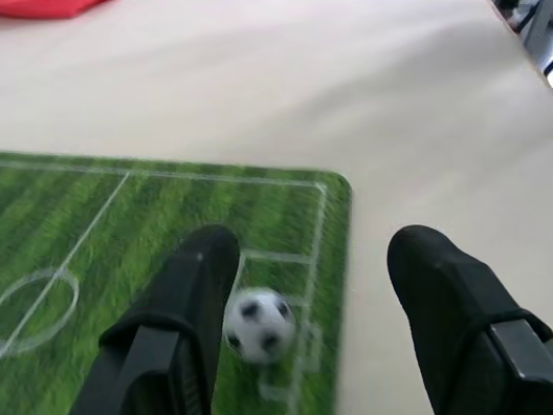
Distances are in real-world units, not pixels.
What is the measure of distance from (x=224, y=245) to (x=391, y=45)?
29.9 cm

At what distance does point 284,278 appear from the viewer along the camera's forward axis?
16.8 cm

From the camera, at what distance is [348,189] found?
8.23 inches

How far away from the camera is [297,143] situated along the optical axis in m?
0.25

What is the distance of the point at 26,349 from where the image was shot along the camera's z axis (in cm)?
15.4

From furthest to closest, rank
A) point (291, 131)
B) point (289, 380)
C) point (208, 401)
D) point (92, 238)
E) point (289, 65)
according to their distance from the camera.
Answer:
point (289, 65), point (291, 131), point (92, 238), point (289, 380), point (208, 401)

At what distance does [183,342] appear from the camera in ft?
0.22

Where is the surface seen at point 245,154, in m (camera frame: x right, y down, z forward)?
(-0.018, -0.031, 0.243)

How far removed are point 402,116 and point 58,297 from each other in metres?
0.21

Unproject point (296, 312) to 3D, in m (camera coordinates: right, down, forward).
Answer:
(0.008, 0.040, 0.154)

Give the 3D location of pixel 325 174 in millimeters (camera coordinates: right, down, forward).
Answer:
(26, -17, 219)

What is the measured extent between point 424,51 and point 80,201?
275 mm

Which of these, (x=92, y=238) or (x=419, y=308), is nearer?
(x=419, y=308)

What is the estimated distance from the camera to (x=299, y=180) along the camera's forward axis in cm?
21.7

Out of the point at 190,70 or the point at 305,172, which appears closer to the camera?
the point at 305,172

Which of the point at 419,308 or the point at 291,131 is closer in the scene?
the point at 419,308

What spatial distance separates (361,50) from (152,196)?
8.63 inches

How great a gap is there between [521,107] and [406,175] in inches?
4.16

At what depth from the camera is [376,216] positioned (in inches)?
7.60

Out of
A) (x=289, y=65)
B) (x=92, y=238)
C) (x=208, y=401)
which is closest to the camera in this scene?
(x=208, y=401)

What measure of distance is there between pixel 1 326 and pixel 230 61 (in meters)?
0.26

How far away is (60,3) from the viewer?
1.439ft

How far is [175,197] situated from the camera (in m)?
0.22
